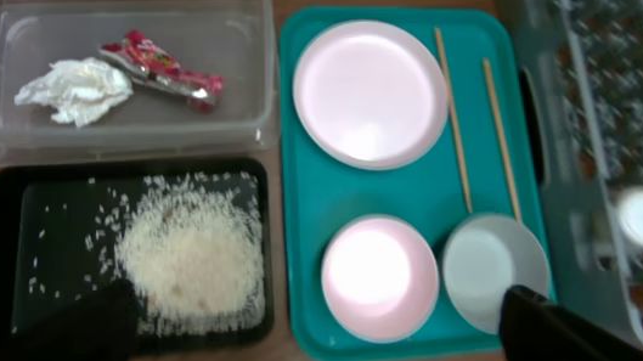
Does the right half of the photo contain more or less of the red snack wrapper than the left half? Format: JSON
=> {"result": "less"}
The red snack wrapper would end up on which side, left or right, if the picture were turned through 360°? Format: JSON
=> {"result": "left"}
